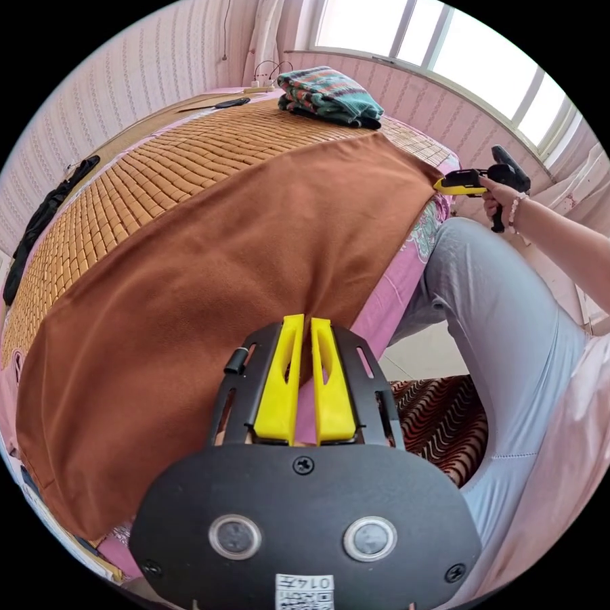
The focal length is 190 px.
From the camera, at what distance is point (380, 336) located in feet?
0.707

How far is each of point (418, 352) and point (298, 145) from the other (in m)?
0.935

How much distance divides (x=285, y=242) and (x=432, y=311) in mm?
343

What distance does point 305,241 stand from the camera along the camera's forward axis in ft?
0.698

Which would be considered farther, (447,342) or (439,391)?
(447,342)

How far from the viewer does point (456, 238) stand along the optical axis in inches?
10.42

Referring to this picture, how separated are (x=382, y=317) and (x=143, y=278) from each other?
289 millimetres

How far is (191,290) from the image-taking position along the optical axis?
0.558ft

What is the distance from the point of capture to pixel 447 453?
0.183 meters

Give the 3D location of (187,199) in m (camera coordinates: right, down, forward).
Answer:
(-0.172, -0.157, 0.226)

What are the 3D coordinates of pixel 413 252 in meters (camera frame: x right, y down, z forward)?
(0.164, -0.082, 0.257)

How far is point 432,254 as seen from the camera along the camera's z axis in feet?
1.008

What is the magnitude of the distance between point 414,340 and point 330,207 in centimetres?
83.7

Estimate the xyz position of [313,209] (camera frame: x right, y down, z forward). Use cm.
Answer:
(1.0, -12.5, 23.4)

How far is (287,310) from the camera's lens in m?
0.182

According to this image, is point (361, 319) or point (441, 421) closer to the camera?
point (361, 319)

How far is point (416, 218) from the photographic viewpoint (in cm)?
26.1

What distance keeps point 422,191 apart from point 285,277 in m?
0.332

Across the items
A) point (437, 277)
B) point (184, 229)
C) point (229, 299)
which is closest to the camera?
point (229, 299)

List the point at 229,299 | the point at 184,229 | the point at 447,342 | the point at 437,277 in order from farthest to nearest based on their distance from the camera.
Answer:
the point at 447,342 → the point at 437,277 → the point at 184,229 → the point at 229,299

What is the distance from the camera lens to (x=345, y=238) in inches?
8.63

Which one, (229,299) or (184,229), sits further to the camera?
(184,229)

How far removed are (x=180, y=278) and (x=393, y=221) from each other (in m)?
0.285
